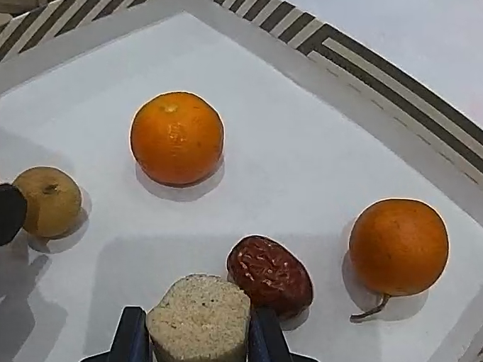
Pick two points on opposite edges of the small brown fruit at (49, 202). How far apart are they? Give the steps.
Physical size ≈ 2.4 cm
Edge pixels: (41, 167), (58, 237)
Size in the image = √((58 - 41)² + (237 - 167)²) = 72 px
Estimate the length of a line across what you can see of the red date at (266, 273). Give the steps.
Physical size ≈ 2.8 cm
Edge pixels: (237, 244), (302, 309)
Size in the image = √((302 - 237)² + (309 - 244)²) = 92 px
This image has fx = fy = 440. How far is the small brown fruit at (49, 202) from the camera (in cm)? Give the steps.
Distance = focal length × physical size / size in the image = 440 × 2.4 / 72 = 14.7 cm
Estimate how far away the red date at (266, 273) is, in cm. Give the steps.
Distance = focal length × physical size / size in the image = 440 × 2.8 / 92 = 13.4 cm
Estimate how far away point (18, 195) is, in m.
0.119
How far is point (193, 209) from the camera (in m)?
0.158
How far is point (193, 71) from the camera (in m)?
0.205
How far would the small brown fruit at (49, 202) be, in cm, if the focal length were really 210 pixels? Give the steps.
Distance = focal length × physical size / size in the image = 210 × 2.4 / 72 = 7.0 cm
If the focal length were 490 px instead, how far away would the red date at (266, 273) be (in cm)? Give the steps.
Distance = focal length × physical size / size in the image = 490 × 2.8 / 92 = 14.9 cm
